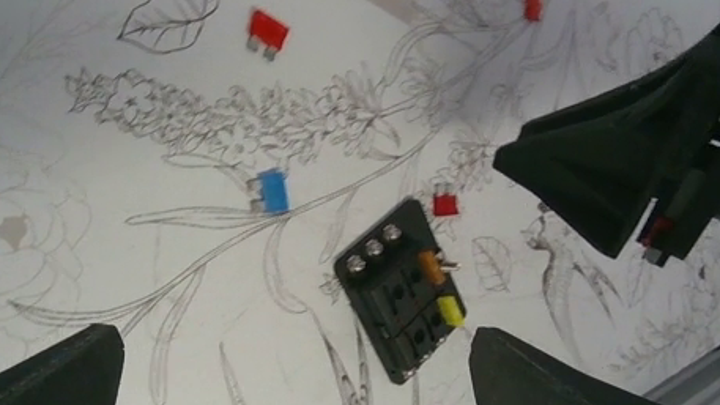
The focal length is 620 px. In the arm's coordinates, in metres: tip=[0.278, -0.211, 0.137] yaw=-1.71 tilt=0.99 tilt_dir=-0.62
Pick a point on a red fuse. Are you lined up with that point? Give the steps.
Red fuse: at (267, 32)
Going straight down, the gripper lands at: (104, 297)
Error right in the image ≈ 0.077 m
Error up in the image ≈ 0.122 m
Image right, in the arm's axes = (cos(yaw), sin(yaw)) = (cos(-1.71), sin(-1.71)) = (-0.139, -0.990)
Image up, in the arm's axes = (-sin(yaw), cos(yaw)) = (0.990, -0.139)
Move = error right * image right + error up * image up = 0.077 * (-0.139, -0.990) + 0.122 * (0.990, -0.139) = (0.110, -0.093) m
Target = tip + move = (0.278, -0.211) + (0.110, -0.093) = (0.388, -0.304) m
Distance to move = sqrt(0.110^2 + (-0.093)^2) = 0.144 m
Lined up (within 0.02 m)? 0.144 >= 0.02, so no
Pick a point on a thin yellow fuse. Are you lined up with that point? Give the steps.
Thin yellow fuse: at (449, 308)
Going straight down, the gripper lands at: (104, 297)
Error right in the image ≈ 0.181 m
Error up in the image ≈ -0.015 m
Image right, in the arm's axes = (cos(yaw), sin(yaw)) = (cos(-1.71), sin(-1.71)) = (-0.139, -0.990)
Image up, in the arm's axes = (-sin(yaw), cos(yaw)) = (0.990, -0.139)
Move = error right * image right + error up * image up = 0.181 * (-0.139, -0.990) + (-0.015) * (0.990, -0.139) = (-0.040, -0.177) m
Target = tip + move = (0.278, -0.211) + (-0.040, -0.177) = (0.238, -0.388) m
Distance to move = sqrt((-0.040)^2 + (-0.177)^2) = 0.181 m
Lined up (within 0.02 m)? 0.181 >= 0.02, so no
